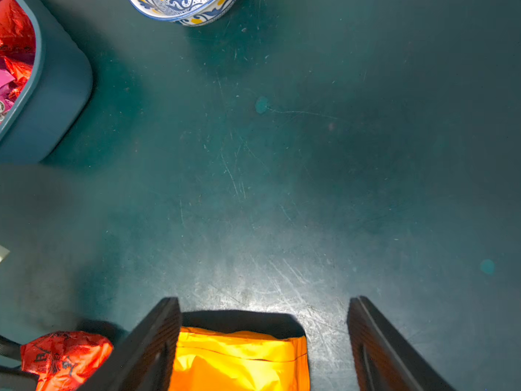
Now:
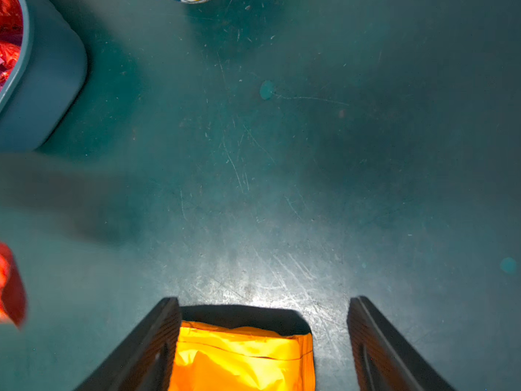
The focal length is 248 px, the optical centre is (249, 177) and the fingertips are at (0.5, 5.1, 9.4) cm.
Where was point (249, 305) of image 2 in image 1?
[246, 310]
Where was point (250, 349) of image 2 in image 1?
[247, 351]
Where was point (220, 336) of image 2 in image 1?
[218, 340]
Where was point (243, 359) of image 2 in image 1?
[240, 362]
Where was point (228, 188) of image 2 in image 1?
[225, 197]
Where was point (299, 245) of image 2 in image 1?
[293, 250]
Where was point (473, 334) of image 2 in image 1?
[457, 333]
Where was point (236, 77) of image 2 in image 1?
[233, 93]
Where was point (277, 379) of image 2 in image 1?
[272, 380]
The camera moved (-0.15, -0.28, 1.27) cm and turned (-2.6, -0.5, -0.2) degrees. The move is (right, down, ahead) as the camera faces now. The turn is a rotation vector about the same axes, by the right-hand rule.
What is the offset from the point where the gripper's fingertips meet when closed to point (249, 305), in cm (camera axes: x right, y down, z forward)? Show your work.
In image 1: (246, 310)
Lens distortion: small
With the camera's turn undone = (246, 310) rotated by (2.6, 0.5, 0.2) degrees = (248, 296)
Parallax in y = 296 - 305 = -9 px, too small to triangulate
Estimated depth ~ 21.6 cm
Right of the camera ~ 0.0 cm
Down from the camera ~ 10.4 cm
From the fingertips = (right, down, depth) - fingertips = (0.0, 10.4, 21.6) - (0.5, 5.1, 9.4) = (-0.5, 5.3, 12.2) cm
Between the fingers? no
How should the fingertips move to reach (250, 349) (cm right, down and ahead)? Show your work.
In image 1: (247, 351)
Lens distortion: small
With the camera's turn undone = (247, 351) rotated by (2.6, 0.5, 0.2) degrees = (249, 335)
Parallax in y = 335 - 349 = -14 px
Pixels from centre = 335 - 177 = 158 px
Depth = (focal length * move down - pixels from centre * move ahead) / parallax = (248 * (-0.28) - 158 * 1.27) / (-14) = (-69.44 - 200.66) / (-14) = -270.1 / (-14) = 19.3 cm
Right of the camera ~ 0.1 cm
Down from the camera ~ 12.5 cm
From the fingertips = (right, down, depth) - fingertips = (0.1, 12.5, 19.3) - (0.5, 5.1, 9.4) = (-0.4, 7.4, 9.9) cm
Between the fingers? no
